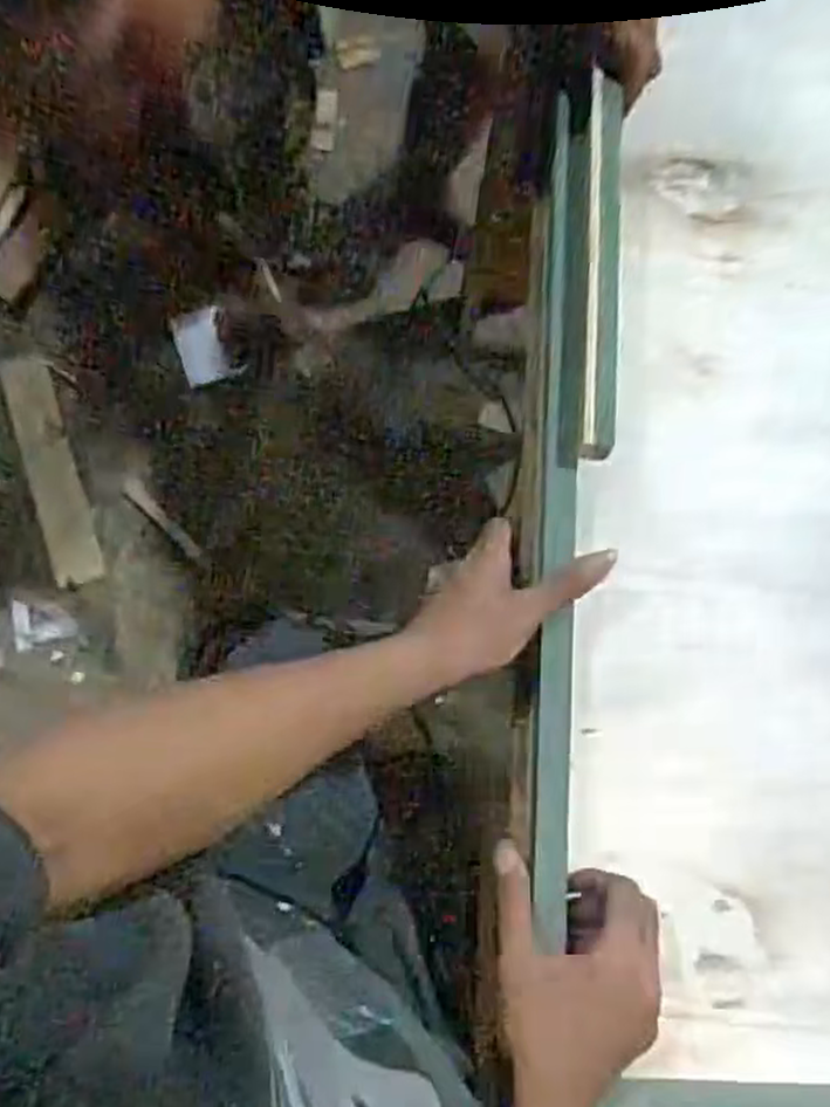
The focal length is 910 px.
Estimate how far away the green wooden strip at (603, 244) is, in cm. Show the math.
Opposite edges: (608, 78), (595, 460)
True size ≈ 22.7 cm
Size in pixels = √((608 − 595)² + (460 − 78)²) = 382 px
Distance = focal length × true size / size in pixels = 910 × 22.7 / 382 = 54.1 cm
